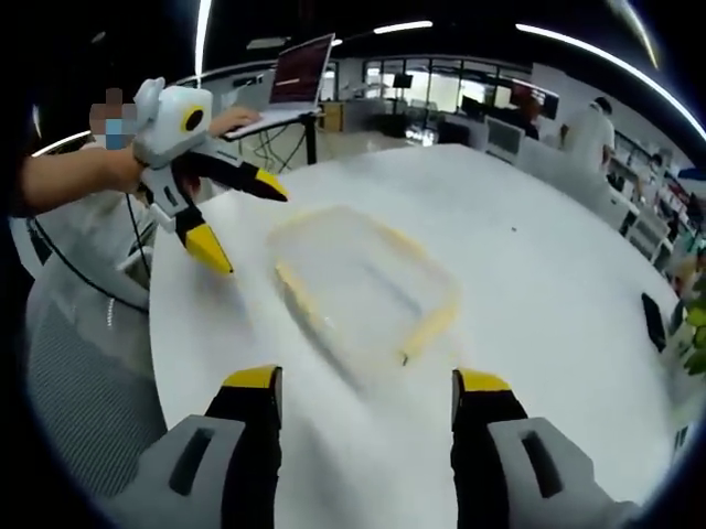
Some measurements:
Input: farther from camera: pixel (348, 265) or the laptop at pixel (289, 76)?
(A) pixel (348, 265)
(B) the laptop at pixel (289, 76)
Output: B
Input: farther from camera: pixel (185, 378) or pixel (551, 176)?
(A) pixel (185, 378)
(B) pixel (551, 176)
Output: B
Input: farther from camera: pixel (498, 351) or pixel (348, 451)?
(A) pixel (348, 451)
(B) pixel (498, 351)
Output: B
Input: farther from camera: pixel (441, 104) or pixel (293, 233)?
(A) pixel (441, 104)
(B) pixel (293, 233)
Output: A
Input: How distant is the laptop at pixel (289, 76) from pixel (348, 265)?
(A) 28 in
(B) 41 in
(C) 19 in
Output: A
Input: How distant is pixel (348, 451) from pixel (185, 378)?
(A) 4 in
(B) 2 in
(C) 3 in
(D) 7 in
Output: D
